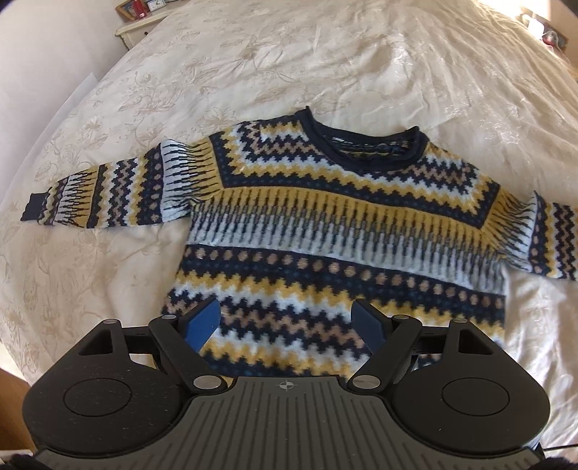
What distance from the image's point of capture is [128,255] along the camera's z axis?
1.035 ft

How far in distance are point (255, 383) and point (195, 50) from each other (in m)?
0.711

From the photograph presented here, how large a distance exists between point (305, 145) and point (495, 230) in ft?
0.913

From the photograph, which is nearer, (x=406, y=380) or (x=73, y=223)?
(x=406, y=380)

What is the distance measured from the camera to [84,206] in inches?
13.53

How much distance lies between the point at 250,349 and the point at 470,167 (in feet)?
1.198

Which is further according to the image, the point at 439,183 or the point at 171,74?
the point at 171,74

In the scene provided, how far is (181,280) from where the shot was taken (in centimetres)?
28.3

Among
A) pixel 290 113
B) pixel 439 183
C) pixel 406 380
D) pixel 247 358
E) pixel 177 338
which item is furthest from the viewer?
pixel 290 113

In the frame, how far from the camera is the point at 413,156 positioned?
0.325 m

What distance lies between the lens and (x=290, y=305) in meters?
0.263

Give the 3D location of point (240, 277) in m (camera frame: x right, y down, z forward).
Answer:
(-0.050, 0.038, 0.283)

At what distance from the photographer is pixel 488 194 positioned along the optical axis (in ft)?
0.962

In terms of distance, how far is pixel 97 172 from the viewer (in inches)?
14.31

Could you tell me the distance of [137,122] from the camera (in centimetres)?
41.4

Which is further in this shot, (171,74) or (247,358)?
(171,74)

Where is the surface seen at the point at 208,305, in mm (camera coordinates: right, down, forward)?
(-38, 31, 125)

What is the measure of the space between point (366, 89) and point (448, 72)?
23.5 centimetres

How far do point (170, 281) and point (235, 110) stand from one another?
27.9 cm

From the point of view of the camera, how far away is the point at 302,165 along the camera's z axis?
336 millimetres

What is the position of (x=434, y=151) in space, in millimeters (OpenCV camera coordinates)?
(206, -126, 321)

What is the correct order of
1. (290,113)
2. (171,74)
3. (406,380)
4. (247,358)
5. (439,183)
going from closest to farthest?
(406,380)
(247,358)
(439,183)
(290,113)
(171,74)

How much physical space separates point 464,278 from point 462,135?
9.19 inches
